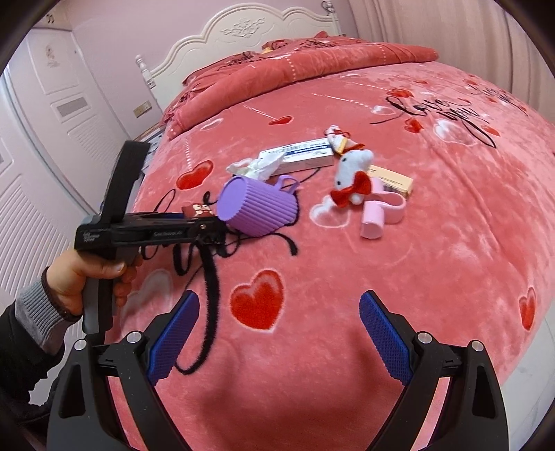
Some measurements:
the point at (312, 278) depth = 186 mm
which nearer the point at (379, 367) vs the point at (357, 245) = the point at (379, 367)
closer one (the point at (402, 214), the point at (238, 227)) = the point at (402, 214)
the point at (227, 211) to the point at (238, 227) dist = 21 mm
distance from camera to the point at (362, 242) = 191 mm
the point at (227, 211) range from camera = 224 mm
